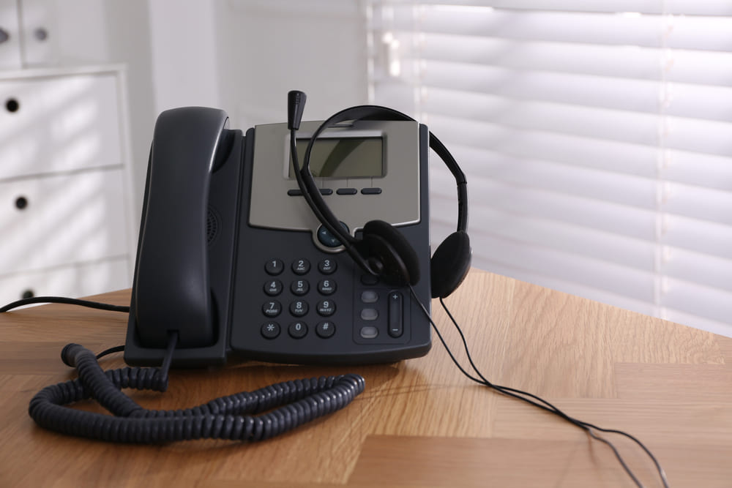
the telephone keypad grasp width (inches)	2
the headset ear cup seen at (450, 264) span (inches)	2
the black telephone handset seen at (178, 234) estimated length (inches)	7
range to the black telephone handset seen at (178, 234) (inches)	32
